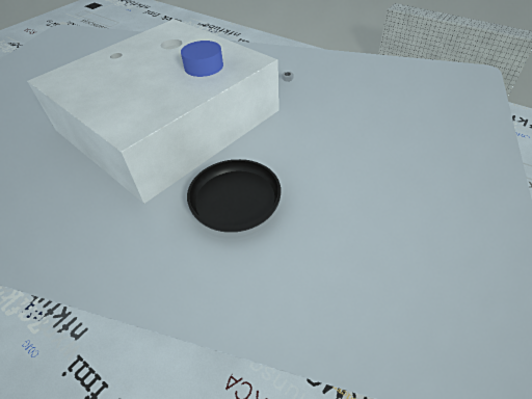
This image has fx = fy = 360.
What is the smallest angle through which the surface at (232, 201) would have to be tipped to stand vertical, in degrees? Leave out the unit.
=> 90
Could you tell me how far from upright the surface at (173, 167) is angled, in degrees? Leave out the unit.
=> 0
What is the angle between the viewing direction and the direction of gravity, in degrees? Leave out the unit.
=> 42
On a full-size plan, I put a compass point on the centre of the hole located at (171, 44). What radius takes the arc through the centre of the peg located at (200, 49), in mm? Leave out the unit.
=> 70
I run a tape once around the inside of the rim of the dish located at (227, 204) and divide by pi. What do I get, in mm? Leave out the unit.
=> 79
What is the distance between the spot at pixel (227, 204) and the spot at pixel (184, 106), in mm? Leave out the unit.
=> 96
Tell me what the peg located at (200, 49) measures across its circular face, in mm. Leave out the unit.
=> 40
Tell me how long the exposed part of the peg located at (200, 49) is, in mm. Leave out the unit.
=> 18
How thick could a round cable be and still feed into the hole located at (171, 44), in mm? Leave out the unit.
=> 25
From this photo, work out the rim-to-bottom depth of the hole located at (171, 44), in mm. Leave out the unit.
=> 7
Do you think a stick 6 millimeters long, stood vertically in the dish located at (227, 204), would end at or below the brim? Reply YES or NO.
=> YES.
